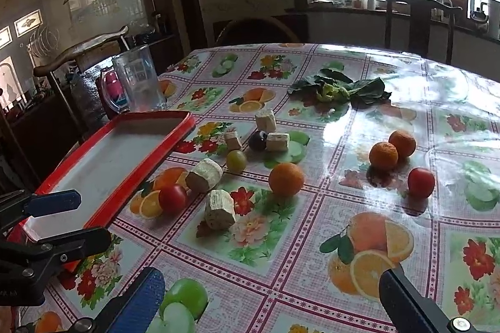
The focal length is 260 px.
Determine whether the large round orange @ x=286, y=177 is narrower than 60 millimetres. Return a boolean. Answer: True
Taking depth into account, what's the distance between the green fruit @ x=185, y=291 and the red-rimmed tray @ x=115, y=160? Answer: 288 millimetres
